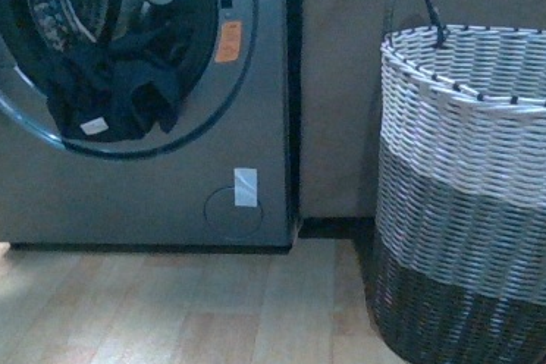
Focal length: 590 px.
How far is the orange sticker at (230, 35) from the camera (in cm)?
92.1
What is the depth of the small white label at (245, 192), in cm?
116.4
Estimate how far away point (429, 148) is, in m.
0.743
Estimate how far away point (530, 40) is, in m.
0.924
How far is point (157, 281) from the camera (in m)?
1.125
